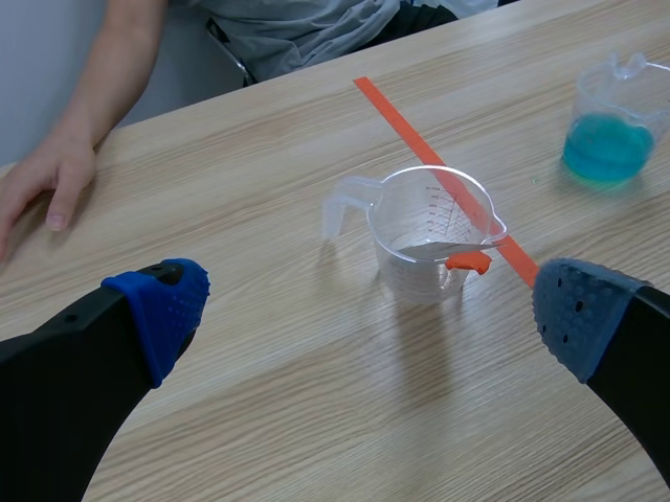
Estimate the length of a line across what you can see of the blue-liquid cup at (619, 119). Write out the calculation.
Actual size ≈ 12.8 cm
Edge pixels: (607, 180), (632, 57)
Size in pixels = sqrt((632 - 607)^2 + (180 - 57)^2) = 126 px
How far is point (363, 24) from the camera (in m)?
0.842
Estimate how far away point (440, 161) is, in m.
0.451
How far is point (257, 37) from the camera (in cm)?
84.2
